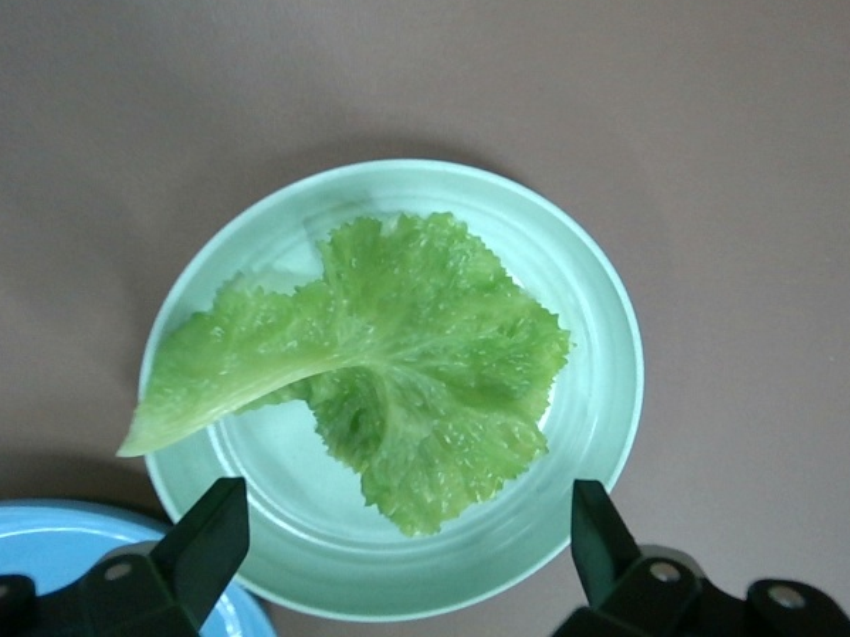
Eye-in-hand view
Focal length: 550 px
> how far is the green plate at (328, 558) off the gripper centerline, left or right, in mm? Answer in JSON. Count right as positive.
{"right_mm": -41}
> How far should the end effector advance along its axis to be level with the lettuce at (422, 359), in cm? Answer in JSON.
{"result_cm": 5.9}
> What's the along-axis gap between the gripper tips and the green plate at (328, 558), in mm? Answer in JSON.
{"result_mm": 72}
